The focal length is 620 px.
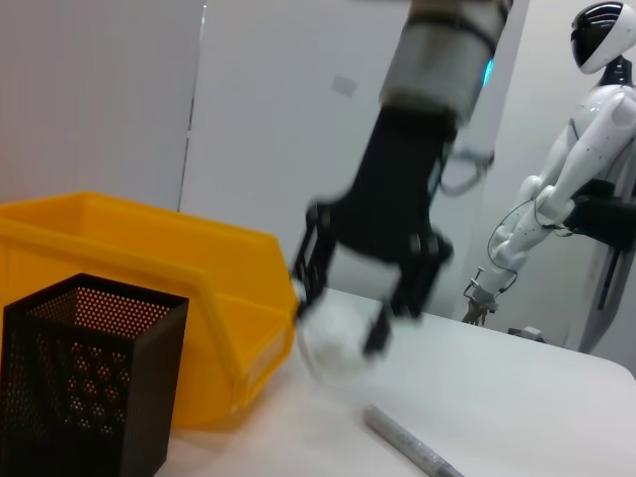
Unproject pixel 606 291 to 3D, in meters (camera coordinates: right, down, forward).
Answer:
(0.913, 0.167, 1.983)

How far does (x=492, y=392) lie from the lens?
1.934ft

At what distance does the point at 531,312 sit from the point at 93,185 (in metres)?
2.284

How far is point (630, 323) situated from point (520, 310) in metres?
0.693

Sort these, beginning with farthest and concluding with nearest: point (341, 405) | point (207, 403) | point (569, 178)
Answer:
point (569, 178)
point (341, 405)
point (207, 403)

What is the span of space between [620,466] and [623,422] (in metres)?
0.091

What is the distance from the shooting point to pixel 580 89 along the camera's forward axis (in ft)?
7.592

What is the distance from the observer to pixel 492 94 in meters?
0.781

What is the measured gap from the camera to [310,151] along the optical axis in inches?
32.40

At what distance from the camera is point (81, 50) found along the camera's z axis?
1.914 feet

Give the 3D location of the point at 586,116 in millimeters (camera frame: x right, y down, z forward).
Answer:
(837, -379, 1951)

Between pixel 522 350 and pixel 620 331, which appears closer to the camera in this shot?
pixel 522 350

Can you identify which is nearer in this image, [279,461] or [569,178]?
[279,461]

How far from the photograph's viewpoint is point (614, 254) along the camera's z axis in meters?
1.975

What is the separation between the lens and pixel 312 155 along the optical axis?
0.823 meters

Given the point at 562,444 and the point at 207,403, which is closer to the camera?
the point at 207,403

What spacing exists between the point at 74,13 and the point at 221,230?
24.4cm

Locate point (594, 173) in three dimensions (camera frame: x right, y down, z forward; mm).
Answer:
(827, -194, 1869)

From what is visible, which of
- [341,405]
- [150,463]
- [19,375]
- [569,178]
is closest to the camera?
[19,375]

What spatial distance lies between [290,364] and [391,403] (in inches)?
3.94

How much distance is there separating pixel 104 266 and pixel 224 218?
1.483 ft

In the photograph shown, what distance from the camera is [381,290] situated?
0.841m

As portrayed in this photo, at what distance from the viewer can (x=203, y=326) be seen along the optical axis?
1.305 ft
